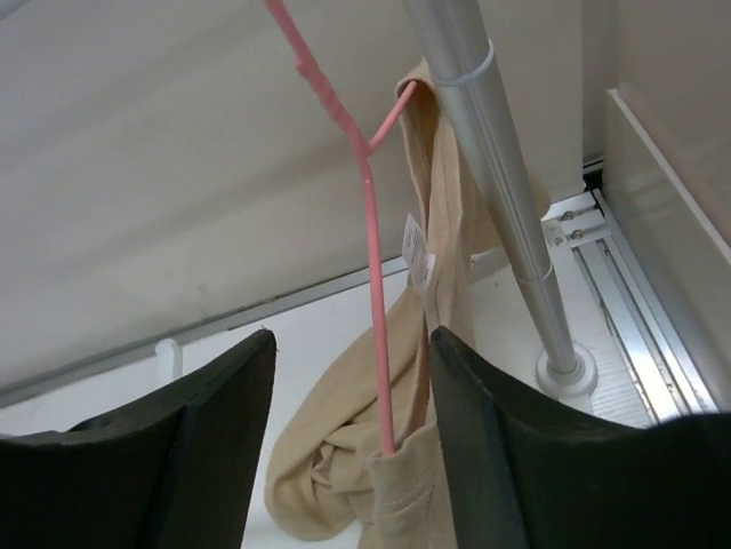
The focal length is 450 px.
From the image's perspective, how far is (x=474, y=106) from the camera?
0.491 feet

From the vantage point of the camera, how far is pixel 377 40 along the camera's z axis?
38.0 cm

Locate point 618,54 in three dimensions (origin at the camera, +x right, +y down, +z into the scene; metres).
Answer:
(0.230, -0.205, 0.410)

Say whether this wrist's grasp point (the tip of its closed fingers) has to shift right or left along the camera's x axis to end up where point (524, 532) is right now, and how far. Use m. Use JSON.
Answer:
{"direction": "right", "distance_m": 0.028}

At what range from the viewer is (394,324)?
0.549 metres

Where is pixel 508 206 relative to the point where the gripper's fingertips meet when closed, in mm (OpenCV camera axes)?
(68, -51, 51)

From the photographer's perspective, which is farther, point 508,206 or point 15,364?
point 15,364

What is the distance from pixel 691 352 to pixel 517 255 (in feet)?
1.068

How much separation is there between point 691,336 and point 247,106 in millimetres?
476

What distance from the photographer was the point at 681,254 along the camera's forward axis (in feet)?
1.314

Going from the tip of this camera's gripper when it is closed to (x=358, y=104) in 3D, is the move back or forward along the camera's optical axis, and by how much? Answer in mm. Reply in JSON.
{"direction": "forward", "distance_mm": 279}

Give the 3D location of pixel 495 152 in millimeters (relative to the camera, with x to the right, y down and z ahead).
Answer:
(48, -47, 169)

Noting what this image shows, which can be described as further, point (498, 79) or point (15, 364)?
point (15, 364)

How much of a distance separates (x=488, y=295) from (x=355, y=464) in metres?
0.247

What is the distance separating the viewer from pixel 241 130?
0.438 meters

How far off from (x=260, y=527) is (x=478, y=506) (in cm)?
52.5

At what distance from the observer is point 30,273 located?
57.6 cm

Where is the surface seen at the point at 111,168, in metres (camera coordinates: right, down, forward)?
(-0.261, -0.111, 0.455)

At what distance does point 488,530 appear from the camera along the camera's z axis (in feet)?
0.260

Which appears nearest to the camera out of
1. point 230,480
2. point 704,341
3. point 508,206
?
point 230,480

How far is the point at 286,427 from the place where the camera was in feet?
1.820

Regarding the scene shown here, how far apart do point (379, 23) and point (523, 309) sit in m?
0.337

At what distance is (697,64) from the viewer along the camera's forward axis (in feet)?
0.969

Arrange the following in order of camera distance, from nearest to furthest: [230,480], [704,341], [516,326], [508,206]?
[230,480]
[508,206]
[704,341]
[516,326]

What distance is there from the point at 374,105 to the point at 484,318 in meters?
0.271

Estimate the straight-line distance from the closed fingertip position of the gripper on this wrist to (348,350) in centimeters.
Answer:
43.4

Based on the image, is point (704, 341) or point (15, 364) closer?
point (704, 341)
